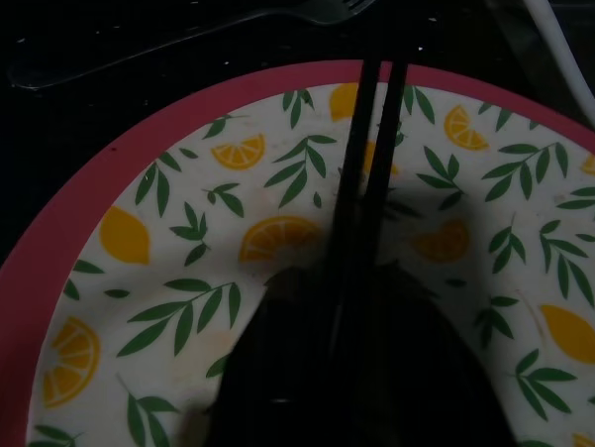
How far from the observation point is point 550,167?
0.456 feet

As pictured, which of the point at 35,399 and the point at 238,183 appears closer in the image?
the point at 35,399

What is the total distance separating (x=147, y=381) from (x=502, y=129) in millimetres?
141

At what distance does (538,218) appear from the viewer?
0.435 feet

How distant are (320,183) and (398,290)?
0.05 meters

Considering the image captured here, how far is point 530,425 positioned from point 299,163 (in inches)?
3.97

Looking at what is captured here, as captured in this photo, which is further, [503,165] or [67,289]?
[503,165]

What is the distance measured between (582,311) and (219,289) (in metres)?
0.11

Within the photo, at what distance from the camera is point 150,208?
0.12m

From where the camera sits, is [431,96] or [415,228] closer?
[415,228]

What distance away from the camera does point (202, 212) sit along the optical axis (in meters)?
0.12

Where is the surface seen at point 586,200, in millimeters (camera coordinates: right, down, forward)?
(99, -8, 134)

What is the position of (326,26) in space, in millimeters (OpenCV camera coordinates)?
(14, -95, 194)

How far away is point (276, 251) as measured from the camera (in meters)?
0.12

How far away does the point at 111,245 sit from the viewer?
11.2cm

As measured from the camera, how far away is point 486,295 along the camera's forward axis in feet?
0.39

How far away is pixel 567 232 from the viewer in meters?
0.13
